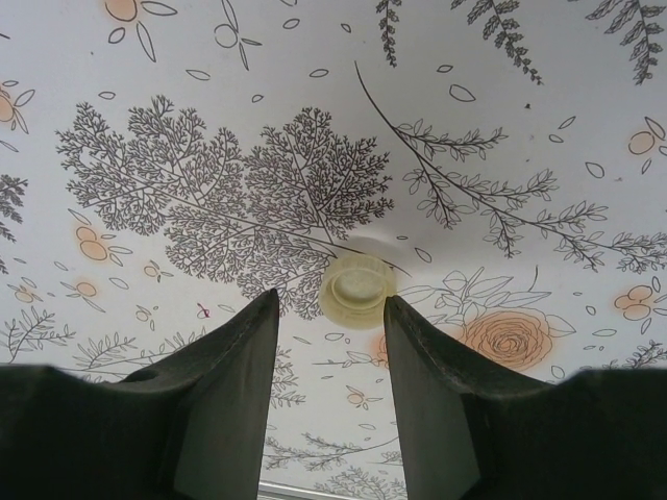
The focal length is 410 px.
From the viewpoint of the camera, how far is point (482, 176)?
138 millimetres

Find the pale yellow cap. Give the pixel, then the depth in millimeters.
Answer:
[357,291], 162 millimeters

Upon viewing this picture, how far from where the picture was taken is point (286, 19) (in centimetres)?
11.8

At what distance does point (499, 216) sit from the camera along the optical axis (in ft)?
0.475

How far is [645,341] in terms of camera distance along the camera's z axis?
0.169 metres

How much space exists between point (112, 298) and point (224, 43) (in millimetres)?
125

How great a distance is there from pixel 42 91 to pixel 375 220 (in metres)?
0.121

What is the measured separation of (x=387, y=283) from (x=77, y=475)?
0.129 m

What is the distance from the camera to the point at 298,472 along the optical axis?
25.0 centimetres

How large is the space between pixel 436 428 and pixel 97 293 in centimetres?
16.8

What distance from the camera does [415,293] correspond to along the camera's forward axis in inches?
6.57

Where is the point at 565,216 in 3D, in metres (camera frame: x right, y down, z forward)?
(0.080, -0.011, 0.142)

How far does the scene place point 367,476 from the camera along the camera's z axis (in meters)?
0.245

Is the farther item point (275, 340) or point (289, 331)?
point (289, 331)

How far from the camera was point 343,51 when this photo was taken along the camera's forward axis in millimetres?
121

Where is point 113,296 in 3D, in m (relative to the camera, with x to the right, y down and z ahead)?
(-0.100, 0.022, 0.184)

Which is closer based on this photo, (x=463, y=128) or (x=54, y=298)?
(x=463, y=128)

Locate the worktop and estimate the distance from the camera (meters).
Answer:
(208, 83), 0.130 meters

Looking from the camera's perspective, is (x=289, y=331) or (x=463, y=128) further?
(x=289, y=331)
